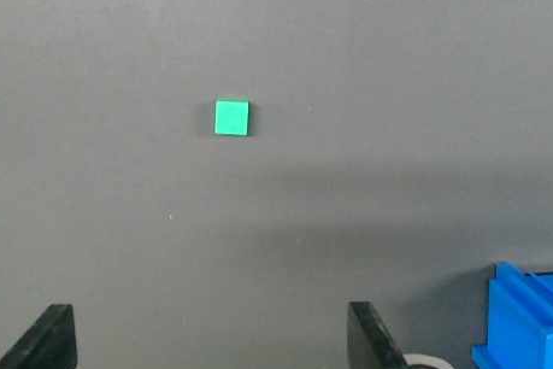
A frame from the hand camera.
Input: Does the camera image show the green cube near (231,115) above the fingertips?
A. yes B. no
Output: A
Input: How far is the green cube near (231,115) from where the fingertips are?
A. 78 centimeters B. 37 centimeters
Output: B
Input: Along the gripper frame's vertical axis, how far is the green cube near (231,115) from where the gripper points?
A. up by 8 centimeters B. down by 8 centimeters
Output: A
